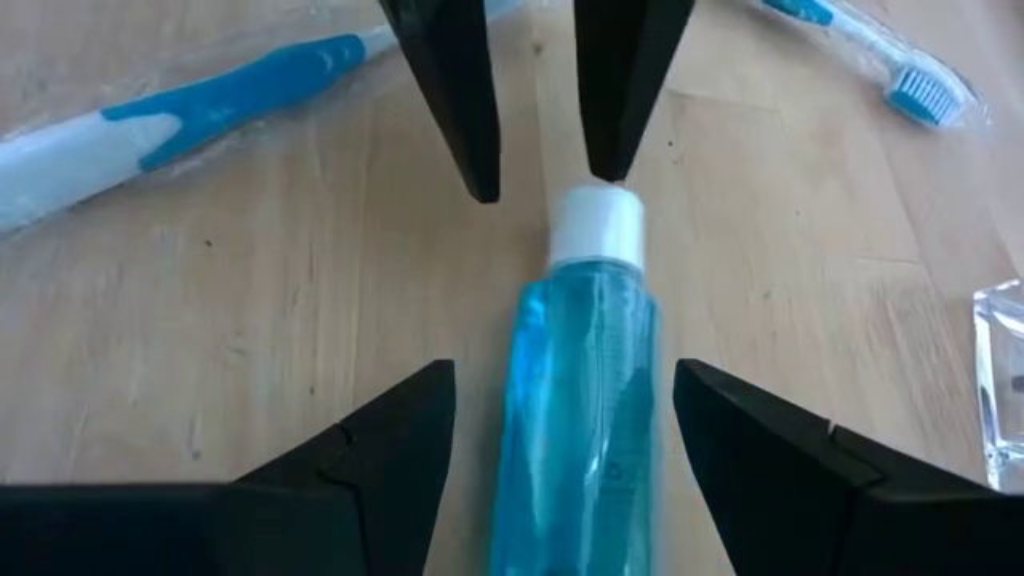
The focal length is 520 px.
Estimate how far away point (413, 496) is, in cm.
7.7
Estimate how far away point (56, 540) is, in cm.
3.6
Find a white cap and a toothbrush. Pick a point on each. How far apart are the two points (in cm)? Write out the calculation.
White cap: at (599, 213), depth ≈ 11.6 cm
Toothbrush: at (930, 93), depth ≈ 20.1 cm
Gap in the image plane ≈ 15.6 cm
Depth gap = 20.1 - 11.6 = 8.5 cm
Straight-line distance = sqrt(gap in the image plane^2 + depth gap^2) = sqrt(15.6^2 + 8.5^2) = 17.8 cm
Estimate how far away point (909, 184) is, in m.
0.19
